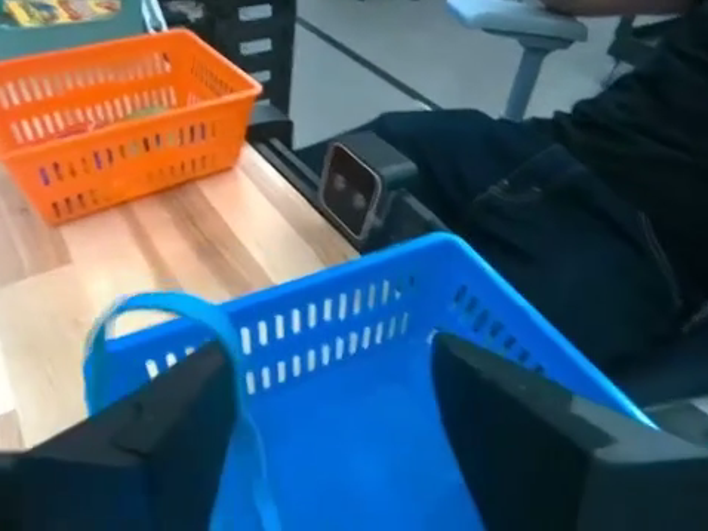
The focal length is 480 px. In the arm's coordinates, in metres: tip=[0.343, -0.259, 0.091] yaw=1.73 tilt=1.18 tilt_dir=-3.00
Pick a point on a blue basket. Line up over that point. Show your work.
Blue basket: pixel (334, 331)
Going straight down, the gripper lands at: (314, 518)
Gap right in the image ≈ 0.008 m
Gap up in the image ≈ 0.064 m
Image right, in the arm's axes = (cos(yaw), sin(yaw)) = (cos(1.73), sin(1.73)) = (-0.159, 0.987)
Image up, in the arm's axes = (-sin(yaw), cos(yaw)) = (-0.987, -0.159)
Move = gap right * image right + gap up * image up = 0.008 * (-0.159, 0.987) + 0.064 * (-0.987, -0.159) = (-0.064, -0.002) m
Goal = tip + move = (0.343, -0.259) + (-0.064, -0.002) = (0.279, -0.261) m
Distance to move = sqrt((-0.064)^2 + (-0.002)^2) = 0.064 m
Already lined up (within 0.02 m)? 0.064 >= 0.02, so no
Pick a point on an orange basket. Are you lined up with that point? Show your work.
Orange basket: pixel (37, 95)
Going straight down, the gripper lands at: (314, 518)
Gap right in the image ≈ -0.179 m
Gap up in the image ≈ 0.241 m
Image right, in the arm's axes = (cos(yaw), sin(yaw)) = (cos(1.73), sin(1.73)) = (-0.159, 0.987)
Image up, in the arm's axes = (-sin(yaw), cos(yaw)) = (-0.987, -0.159)
Move = gap right * image right + gap up * image up = -0.179 * (-0.159, 0.987) + 0.241 * (-0.987, -0.159) = (-0.209, -0.215) m
Goal = tip + move = (0.343, -0.259) + (-0.209, -0.215) = (0.134, -0.474) m
Distance to move = sqrt((-0.209)^2 + (-0.215)^2) = 0.300 m
Lined up (within 0.02 m)? 0.300 >= 0.02, so no
